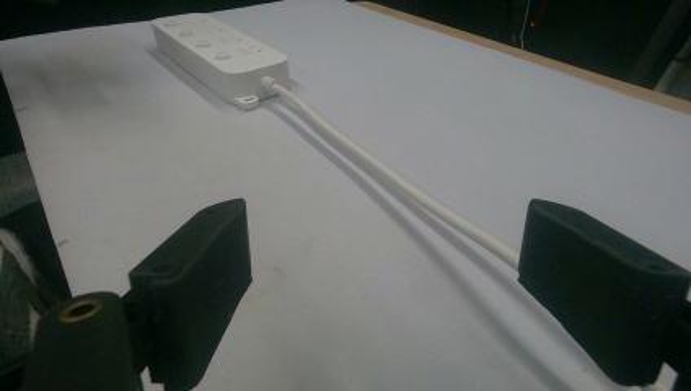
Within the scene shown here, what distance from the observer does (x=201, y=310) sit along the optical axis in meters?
0.07

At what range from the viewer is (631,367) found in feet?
0.23

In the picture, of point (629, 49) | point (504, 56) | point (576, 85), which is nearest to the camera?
point (576, 85)

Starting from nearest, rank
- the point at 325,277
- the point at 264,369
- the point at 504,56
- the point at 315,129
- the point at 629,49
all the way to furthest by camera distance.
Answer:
the point at 264,369
the point at 325,277
the point at 315,129
the point at 504,56
the point at 629,49

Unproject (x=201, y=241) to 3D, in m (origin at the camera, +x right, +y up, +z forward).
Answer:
(-0.030, -0.010, 0.074)

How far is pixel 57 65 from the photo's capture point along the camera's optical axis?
0.37 metres

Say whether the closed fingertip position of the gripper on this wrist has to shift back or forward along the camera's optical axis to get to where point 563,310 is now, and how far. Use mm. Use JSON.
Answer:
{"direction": "back", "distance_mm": 29}

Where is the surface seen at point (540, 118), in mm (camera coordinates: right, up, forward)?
(186, 73, 335)

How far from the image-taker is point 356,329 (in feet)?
0.55

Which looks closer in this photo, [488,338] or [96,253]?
[488,338]

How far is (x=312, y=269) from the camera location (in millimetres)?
191

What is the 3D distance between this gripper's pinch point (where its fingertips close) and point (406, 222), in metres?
0.11

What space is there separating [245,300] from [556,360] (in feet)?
0.48

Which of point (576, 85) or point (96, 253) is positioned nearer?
point (96, 253)

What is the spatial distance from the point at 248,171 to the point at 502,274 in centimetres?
17.6

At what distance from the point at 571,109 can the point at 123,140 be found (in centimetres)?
41.0

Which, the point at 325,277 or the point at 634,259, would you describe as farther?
the point at 325,277

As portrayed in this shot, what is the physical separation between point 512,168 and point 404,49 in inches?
10.18

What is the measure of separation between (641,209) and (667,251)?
0.04m

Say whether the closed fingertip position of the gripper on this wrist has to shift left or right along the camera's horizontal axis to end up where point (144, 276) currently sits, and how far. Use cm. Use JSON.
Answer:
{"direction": "left", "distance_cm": 4.5}

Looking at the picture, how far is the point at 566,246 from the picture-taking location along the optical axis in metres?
0.08

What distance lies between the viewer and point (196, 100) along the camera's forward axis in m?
0.33

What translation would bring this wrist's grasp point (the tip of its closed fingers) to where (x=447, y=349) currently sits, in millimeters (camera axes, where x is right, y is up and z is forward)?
(38, -64, 48)

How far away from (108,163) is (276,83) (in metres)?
0.15

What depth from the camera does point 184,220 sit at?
0.21 m

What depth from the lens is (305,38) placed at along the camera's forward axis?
475mm

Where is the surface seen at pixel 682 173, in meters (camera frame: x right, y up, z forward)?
(0.265, 0.017, 0.277)
